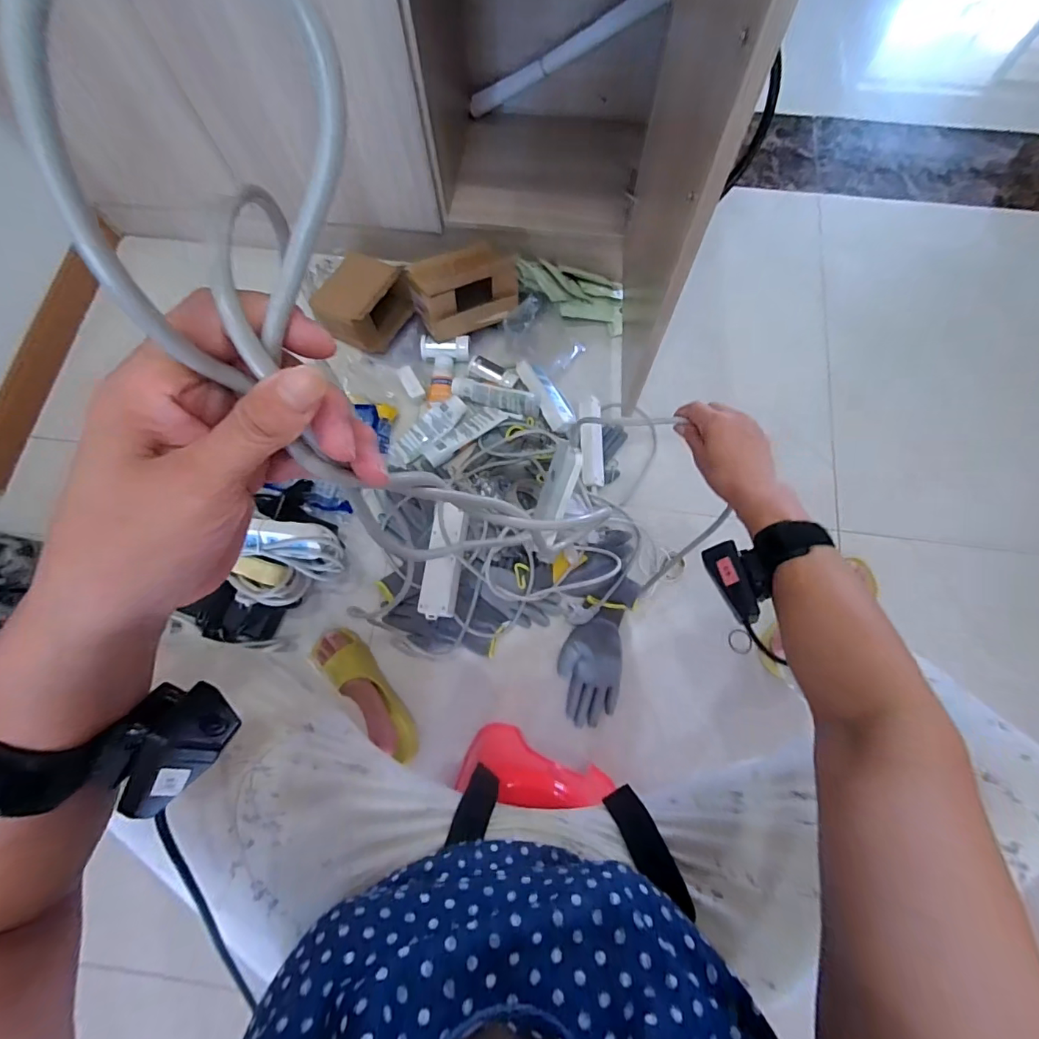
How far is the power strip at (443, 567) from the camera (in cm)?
84.6
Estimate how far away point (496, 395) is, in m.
0.94
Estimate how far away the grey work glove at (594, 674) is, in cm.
83.1
